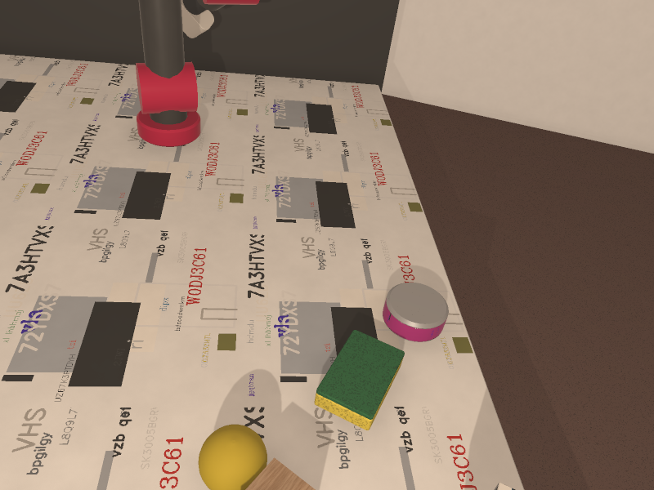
Q1. How far is the sponge at (359, 379) from where the picture was taken? No need to be exact. Spell it out.
A1. Sixty-four centimetres.

Q2. Tell me the distance from the viewpoint to the spot at pixel (652, 454). No need to be exact. Spell it out.
A2. One hundred sixty-three centimetres.

Q3. Estimate the distance from the camera to the can at (415, 312). No need to be exact. Spell it out.
A3. Seventy-three centimetres.

Q4. From where this photo was taken, how far away is the ball at (231, 458)? No need to be exact. Spell it out.
A4. Fifty-two centimetres.

Q5. Say which is more distant from the camera: the spot at pixel (342, 398) or the spot at pixel (127, 98).
A5. The spot at pixel (127, 98).

Q6. Given 59 centimetres, is the spot at pixel (378, 106) nearer the camera than that?
A6. No.

Q7. Give the depth of the spot at pixel (253, 456) relative to the camera. No need to be exact. Spell it out.
A7. Fifty-two centimetres.

Q8. Tell me how far it is between the ball at (231, 458) and the sponge at (359, 379). No need to be exact. Spell it out.
A8. Nineteen centimetres.

